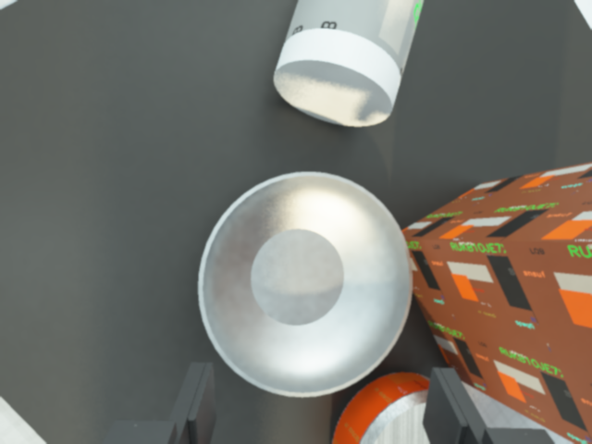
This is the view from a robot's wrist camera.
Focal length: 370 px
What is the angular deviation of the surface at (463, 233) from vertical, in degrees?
0°
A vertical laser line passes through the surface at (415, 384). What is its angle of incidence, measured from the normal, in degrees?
90°
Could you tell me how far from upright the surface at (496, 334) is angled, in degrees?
0°
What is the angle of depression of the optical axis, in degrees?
75°
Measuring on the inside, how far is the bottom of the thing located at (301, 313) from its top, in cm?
3cm
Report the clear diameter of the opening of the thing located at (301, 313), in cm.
11cm
